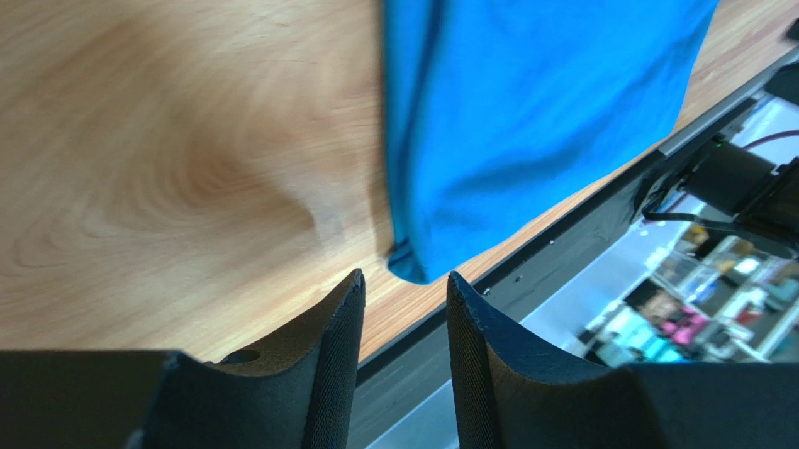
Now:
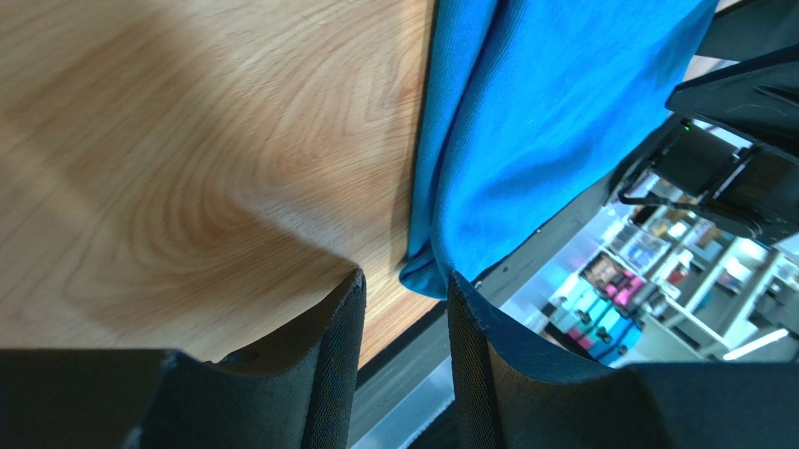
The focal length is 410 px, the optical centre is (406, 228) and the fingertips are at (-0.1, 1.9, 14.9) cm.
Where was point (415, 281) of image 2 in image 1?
[401, 268]
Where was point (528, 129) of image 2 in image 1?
[499, 126]
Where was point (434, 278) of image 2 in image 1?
[415, 264]
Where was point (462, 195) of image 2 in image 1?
[431, 183]
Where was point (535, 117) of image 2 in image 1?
[505, 113]
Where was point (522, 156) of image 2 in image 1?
[496, 152]
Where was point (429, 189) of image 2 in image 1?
[397, 178]
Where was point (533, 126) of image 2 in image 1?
[505, 123]
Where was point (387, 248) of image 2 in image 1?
[371, 233]
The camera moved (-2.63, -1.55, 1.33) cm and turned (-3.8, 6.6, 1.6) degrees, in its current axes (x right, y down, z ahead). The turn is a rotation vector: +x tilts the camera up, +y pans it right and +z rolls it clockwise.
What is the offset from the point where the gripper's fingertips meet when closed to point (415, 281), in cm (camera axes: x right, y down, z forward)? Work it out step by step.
In image 1: (401, 268)
Lens distortion: small
With the camera's turn undone = (401, 268) rotated by (3.8, -6.6, -1.6) degrees = (354, 242)
Disparity in x = 354 − 415 = -61 px
Pixels from centre = 354 − 406 = -52 px
Depth = (focal length × move right − pixels from centre × move ahead) / disparity = (410 × (-2.63) − (-52) × 1.33) / (-61) = (-1078.3 − (-69.16)) / (-61) = -1009.14 / (-61) = 16.5 cm
Right of the camera = (x − centre x) × depth / focal length = (415 − 406) × 16.5 / 410 = 0.4 cm
Down from the camera = (y − centre y) × depth / focal length = (281 − 228) × 16.5 / 410 = 2.1 cm
Offset = (right, down, depth) − fingertips = (0.4, 2.1, 16.5) − (-0.1, 1.9, 14.9) = (0.5, 0.2, 1.6) cm
Would closing now pinch that exact spot? maybe
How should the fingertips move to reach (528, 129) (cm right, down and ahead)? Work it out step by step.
In image 1: (499, 126)
Lens distortion: small
With the camera's turn undone = (499, 126) rotated by (3.8, -6.6, -1.6) degrees = (448, 97)
Disparity in x = 448 − 528 = -80 px
Pixels from centre = 448 − 406 = 42 px
Depth = (focal length × move right − pixels from centre × move ahead) / disparity = (410 × (-2.63) − 42 × 1.33) / (-80) = (-1078.3 − 55.86) / (-80) = -1134.16 / (-80) = 14.2 cm
Right of the camera = (x − centre x) × depth / focal length = (528 − 406) × 14.2 / 410 = 4.2 cm
Down from the camera = (y − centre y) × depth / focal length = (129 − 228) × 14.2 / 410 = -3.4 cm
Offset = (right, down, depth) − fingertips = (4.2, -3.4, 14.2) − (-0.1, 1.9, 14.9) = (4.3, -5.3, -0.7) cm
Would closing now pinch that exact spot? no
